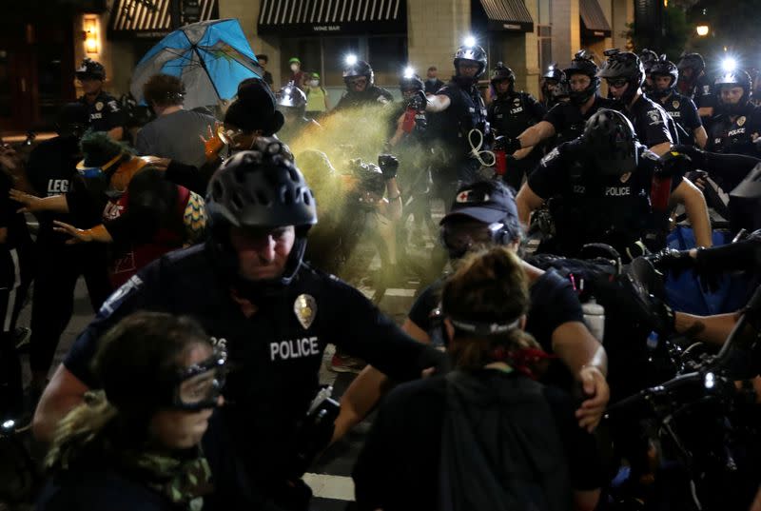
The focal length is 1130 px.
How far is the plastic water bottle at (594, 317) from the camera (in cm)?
363.5
